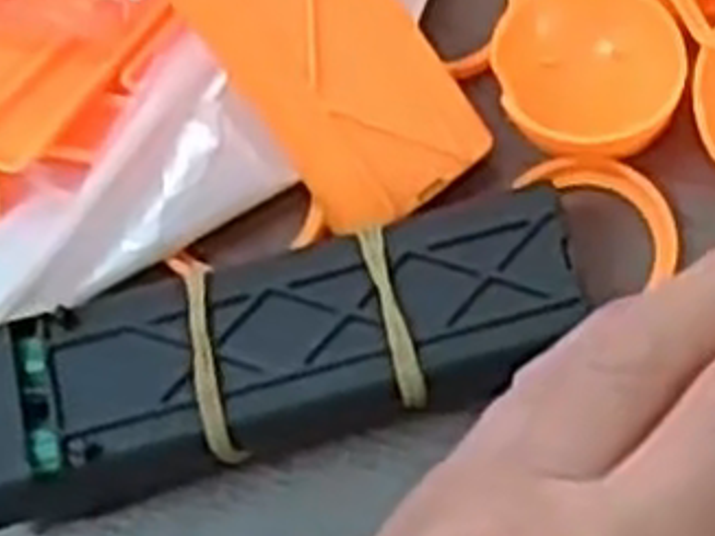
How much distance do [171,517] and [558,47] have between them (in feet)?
0.368

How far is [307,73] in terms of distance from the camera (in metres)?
0.287

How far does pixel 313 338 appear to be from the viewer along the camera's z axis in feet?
0.928

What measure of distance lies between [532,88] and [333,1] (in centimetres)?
4.3

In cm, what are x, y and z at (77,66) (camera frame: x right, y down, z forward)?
(-5.2, -3.8, 31.9)

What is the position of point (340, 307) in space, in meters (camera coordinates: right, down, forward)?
(-0.003, 0.007, 0.284)

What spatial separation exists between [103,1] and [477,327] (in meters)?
0.101

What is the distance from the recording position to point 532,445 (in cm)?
24.0

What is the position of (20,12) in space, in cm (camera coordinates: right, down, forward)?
(-6.3, -4.9, 32.1)

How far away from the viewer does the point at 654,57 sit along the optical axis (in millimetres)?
311

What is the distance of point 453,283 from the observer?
11.14 inches

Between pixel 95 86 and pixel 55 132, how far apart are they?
0.038 ft

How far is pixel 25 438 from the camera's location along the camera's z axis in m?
0.285

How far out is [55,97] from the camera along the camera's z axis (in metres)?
0.317

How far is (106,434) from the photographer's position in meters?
0.282

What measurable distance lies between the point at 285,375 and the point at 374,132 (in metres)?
0.046

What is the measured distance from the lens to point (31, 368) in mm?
289

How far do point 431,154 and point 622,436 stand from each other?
0.273 ft
